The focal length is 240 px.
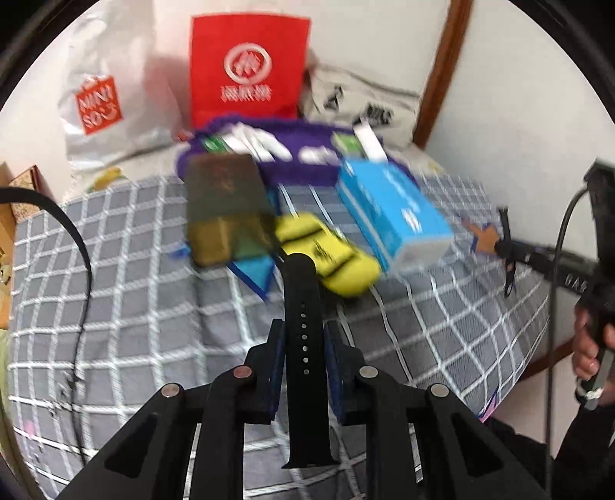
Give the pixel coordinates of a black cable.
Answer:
(83, 246)

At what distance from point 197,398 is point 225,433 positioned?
25mm

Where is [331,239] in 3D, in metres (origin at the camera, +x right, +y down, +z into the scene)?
(0.029, -0.027, 0.239)

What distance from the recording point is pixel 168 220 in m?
0.237

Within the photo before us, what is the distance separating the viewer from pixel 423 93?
56.6cm

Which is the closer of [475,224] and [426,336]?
[426,336]

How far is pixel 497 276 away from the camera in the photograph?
0.906ft

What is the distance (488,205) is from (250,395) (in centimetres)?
63.0

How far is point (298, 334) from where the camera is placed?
114 mm

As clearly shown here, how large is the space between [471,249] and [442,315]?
0.159 metres

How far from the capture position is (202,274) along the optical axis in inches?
8.22

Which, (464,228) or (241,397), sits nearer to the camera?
(241,397)

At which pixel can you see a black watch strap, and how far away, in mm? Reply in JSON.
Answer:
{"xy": [302, 292], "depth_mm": 129}

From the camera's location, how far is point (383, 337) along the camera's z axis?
0.198 metres

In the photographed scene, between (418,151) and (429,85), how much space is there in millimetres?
290

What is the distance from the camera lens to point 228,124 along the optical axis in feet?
1.266

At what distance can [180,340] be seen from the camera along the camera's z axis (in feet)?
0.528

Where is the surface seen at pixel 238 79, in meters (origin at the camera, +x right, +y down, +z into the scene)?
(-0.123, -0.355, 0.331)

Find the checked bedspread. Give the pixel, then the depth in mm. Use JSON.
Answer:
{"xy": [154, 308], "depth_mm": 174}

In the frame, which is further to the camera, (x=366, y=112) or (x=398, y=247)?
(x=366, y=112)
